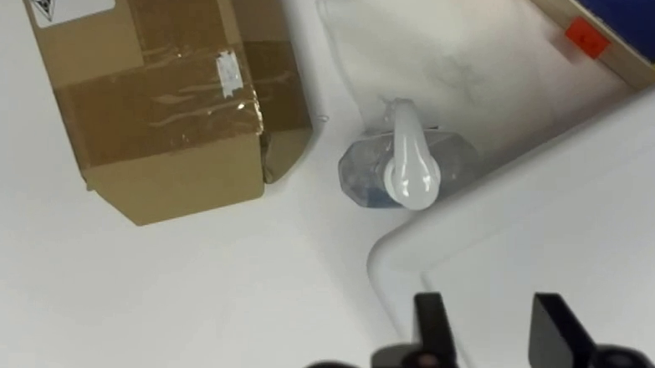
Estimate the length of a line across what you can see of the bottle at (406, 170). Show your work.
Actual span ≈ 5.6 cm
Edges: (372, 208), (442, 131)
Apparent span = √((442 − 372)² + (208 − 131)²) = 104 px
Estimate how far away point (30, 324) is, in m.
0.451
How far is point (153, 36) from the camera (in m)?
0.351
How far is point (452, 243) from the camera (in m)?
0.308
